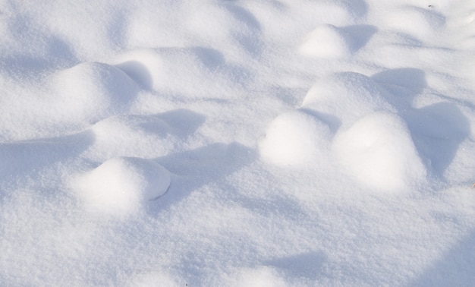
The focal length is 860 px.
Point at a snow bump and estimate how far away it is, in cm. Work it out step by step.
Position in the image: (121, 185)
Edge pixels: (77, 193), (170, 177)
Apparent span = √((170 − 77)² + (193 − 177)²) = 94 px
Real span ≈ 27.8 cm
Depth = focal length × real span / apparent span = 860 × 27.8 / 94 = 254.3 cm
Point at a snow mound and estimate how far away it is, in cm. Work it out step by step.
Position in the image: (179, 70)
Edge pixels: (112, 62), (244, 74)
Apparent span = √((244 − 112)² + (74 − 62)²) = 133 px
Real span ≈ 47.3 cm
Depth = focal length × real span / apparent span = 860 × 47.3 / 133 = 305.8 cm
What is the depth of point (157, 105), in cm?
293.9
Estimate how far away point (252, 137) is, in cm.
281.9
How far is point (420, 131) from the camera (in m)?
2.844
